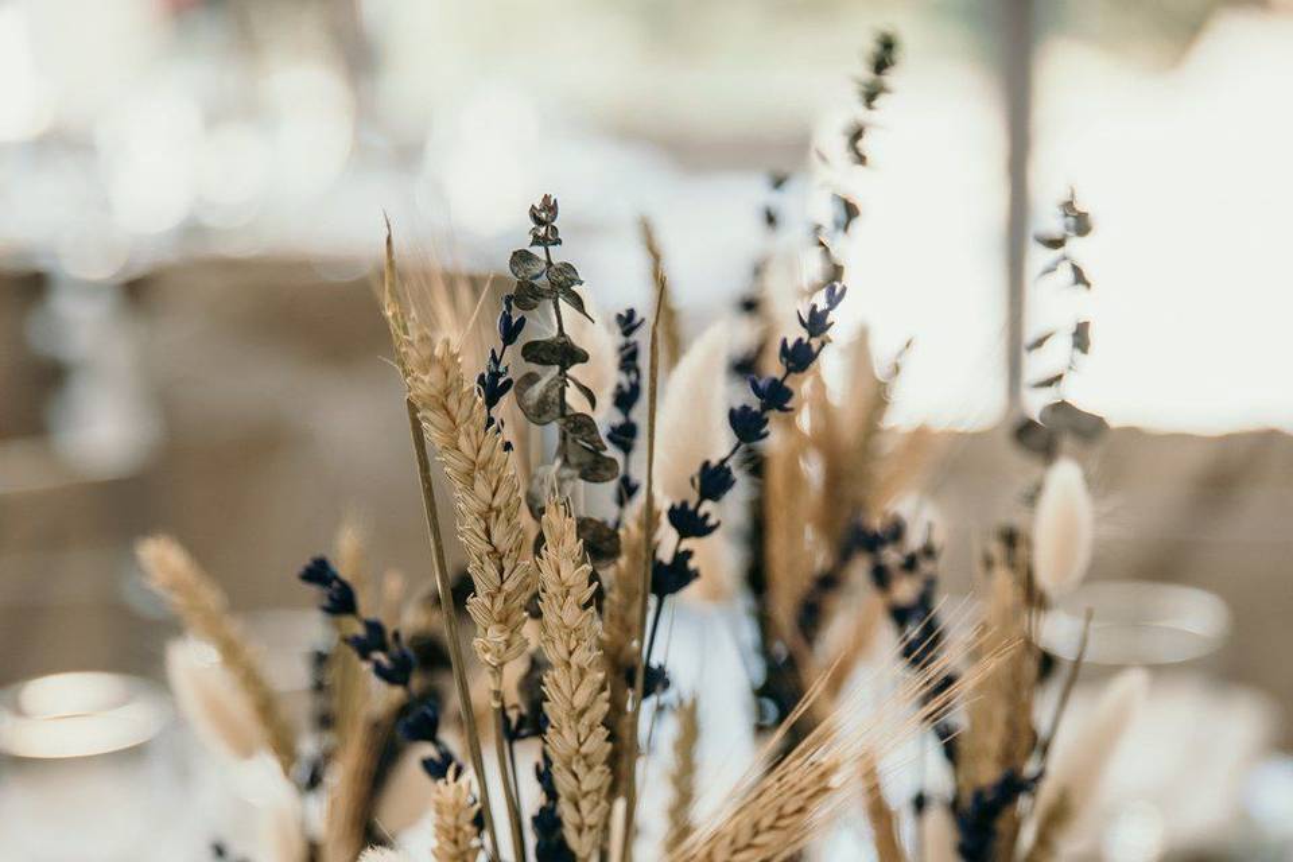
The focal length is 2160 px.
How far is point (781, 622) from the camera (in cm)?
68.3
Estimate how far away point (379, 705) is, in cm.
61.7
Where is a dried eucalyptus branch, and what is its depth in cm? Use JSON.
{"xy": [1079, 342], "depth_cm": 55.3}
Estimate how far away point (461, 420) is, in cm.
44.9
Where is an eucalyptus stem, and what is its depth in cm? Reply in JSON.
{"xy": [559, 372], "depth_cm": 47.9}
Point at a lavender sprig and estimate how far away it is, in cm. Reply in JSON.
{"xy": [746, 435], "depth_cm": 49.5}
